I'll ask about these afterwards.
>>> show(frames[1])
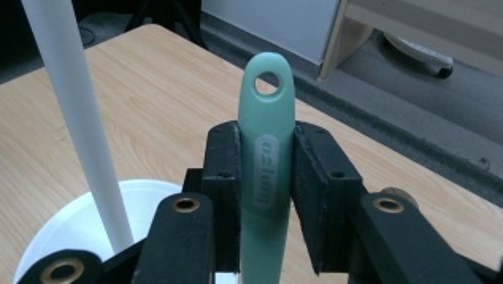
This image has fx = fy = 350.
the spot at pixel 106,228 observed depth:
26.9 cm
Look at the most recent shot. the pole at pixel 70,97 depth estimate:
16.6 cm
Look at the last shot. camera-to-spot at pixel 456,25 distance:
119.8 cm
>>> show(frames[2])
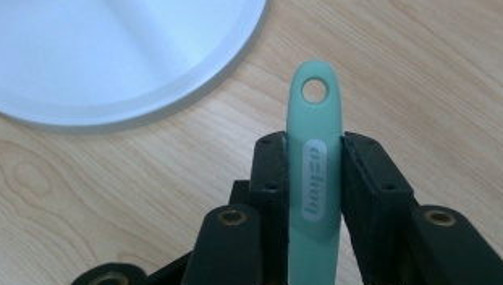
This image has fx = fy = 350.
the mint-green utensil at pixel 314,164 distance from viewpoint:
9.9 cm
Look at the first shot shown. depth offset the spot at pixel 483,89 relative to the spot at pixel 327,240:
162.4 cm
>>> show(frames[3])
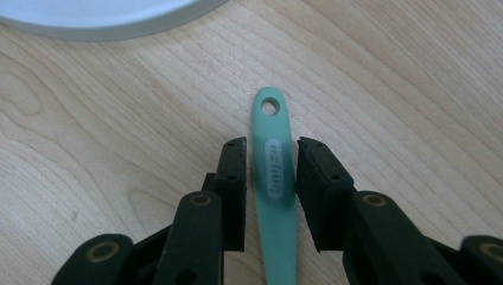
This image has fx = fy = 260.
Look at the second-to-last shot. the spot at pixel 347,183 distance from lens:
9.4 cm
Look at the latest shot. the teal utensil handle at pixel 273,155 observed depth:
9.2 cm
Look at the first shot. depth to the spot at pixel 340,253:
8.2 cm
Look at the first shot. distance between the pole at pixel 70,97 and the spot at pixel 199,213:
13.2 cm
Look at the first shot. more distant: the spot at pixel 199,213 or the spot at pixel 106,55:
the spot at pixel 106,55
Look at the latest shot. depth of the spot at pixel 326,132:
11.6 cm
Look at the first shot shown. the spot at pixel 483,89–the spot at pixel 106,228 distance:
192.1 cm
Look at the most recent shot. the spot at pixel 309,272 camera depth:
11.5 cm
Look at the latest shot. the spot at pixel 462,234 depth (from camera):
11.7 cm
